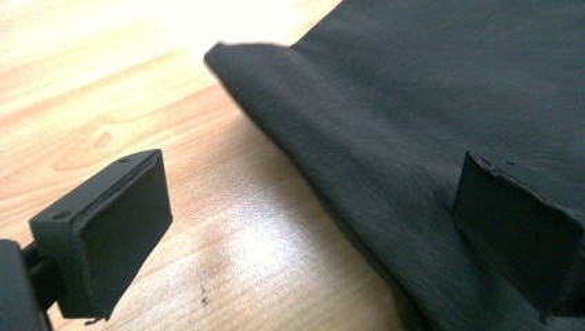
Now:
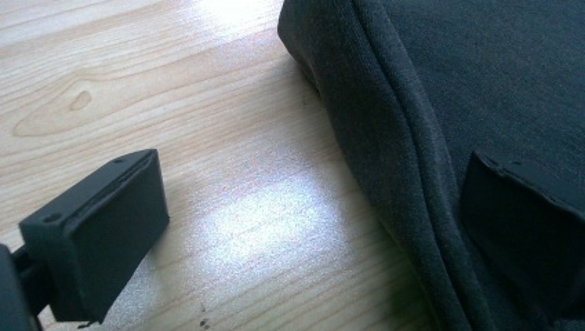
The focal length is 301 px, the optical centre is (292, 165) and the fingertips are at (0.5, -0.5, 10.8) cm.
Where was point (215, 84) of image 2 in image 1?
[206, 119]
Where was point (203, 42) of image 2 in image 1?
[196, 85]
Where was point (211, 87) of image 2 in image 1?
[203, 121]
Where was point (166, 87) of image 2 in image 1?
[168, 124]
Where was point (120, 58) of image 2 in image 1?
[132, 103]
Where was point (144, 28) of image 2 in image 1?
[149, 77]
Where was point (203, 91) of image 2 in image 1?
[197, 125]
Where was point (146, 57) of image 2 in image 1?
[152, 100]
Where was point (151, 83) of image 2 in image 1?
[156, 122]
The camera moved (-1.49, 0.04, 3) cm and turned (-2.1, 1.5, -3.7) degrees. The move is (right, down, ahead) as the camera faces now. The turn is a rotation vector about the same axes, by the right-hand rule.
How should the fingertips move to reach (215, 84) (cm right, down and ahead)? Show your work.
Match in image 1: (206, 119)
Lens distortion: small
Corrected for the turn = (206, 119) rotated by (2.1, -1.5, 3.7) degrees = (200, 101)
Parallax in y = 101 - 84 = 17 px
Pixels from centre = 101 - 165 = -64 px
Depth = (focal length · move down - pixels from centre · move ahead) / parallax = (301 · 0.04 - (-64) · 3) / 17 = (12.04 - (-192)) / 17 = 204.04 / 17 = 12.0 cm
Right of the camera = (x - centre x) · depth / focal length = (215 - 292) · 12.0 / 301 = -3.1 cm
Down from the camera = (y - centre y) · depth / focal length = (84 - 165) · 12.0 / 301 = -3.2 cm
Offset = (right, down, depth) - fingertips = (-3.1, -3.2, 12.0) - (0.5, -0.5, 10.8) = (-3.6, -2.7, 1.2) cm
Between the fingers? no
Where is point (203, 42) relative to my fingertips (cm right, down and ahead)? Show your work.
Match in image 1: (196, 85)
Lens distortion: small
Corrected for the turn = (196, 85) rotated by (2.1, -1.5, 3.7) degrees = (192, 66)
Parallax in y = 66 - 42 = 24 px
Pixels from centre = 66 - 165 = -99 px
Depth = (focal length · move down - pixels from centre · move ahead) / parallax = (301 · 0.04 - (-99) · 3) / 24 = (12.04 - (-297)) / 24 = 309.04 / 24 = 12.9 cm
Right of the camera ≈ -3.9 cm
Down from the camera ≈ -5.4 cm
Offset = (right, down, depth) - fingertips = (-3.9, -5.4, 12.9) - (0.5, -0.5, 10.8) = (-4.4, -4.9, 2.1) cm
Between the fingers? no
